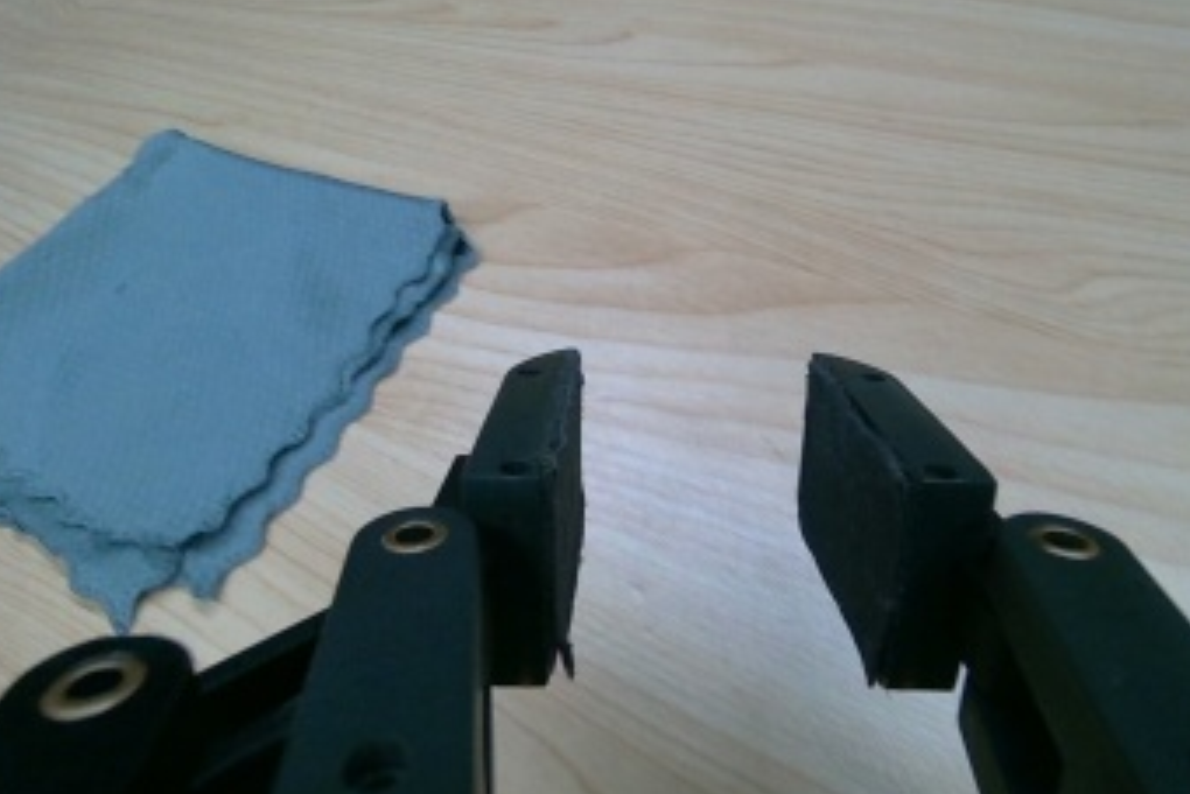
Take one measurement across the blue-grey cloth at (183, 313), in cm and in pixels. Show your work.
Physical span ≈ 12.1 cm
Opposite edges: (22, 527), (290, 173)
Span in the image = sqrt((290 - 22)^2 + (527 - 173)^2) = 444 px
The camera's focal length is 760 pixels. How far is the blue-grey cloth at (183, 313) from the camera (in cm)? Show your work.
Depth = focal length * physical span / span in the image = 760 * 12.1 / 444 = 20.7 cm
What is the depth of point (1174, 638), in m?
0.057
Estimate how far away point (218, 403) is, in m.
0.193
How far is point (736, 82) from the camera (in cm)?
25.5
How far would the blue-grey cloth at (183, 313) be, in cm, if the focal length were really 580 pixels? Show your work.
Depth = focal length * physical span / span in the image = 580 * 12.1 / 444 = 15.8 cm
